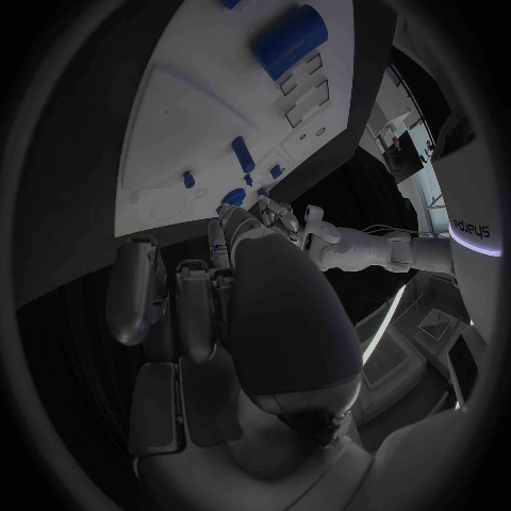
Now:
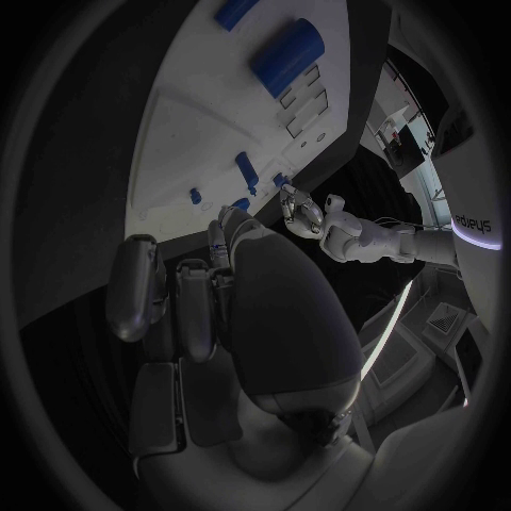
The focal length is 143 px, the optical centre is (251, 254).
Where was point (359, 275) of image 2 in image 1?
[353, 276]
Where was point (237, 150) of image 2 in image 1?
[234, 134]
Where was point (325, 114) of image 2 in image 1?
[326, 106]
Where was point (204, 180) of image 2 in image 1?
[199, 164]
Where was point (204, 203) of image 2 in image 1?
[199, 190]
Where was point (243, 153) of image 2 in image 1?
[240, 138]
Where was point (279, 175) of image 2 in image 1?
[277, 166]
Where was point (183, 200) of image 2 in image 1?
[176, 184]
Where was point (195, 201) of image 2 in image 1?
[188, 185]
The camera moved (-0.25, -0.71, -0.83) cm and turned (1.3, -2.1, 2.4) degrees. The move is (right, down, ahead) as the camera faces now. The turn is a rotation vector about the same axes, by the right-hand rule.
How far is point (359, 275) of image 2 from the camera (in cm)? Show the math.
In image 1: (353, 276)
Lens distortion: too large to triangulate
Depth ≈ 99.7 cm
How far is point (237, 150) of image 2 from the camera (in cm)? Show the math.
In image 1: (234, 134)
Lens distortion: too large to triangulate
Depth ≈ 16.1 cm
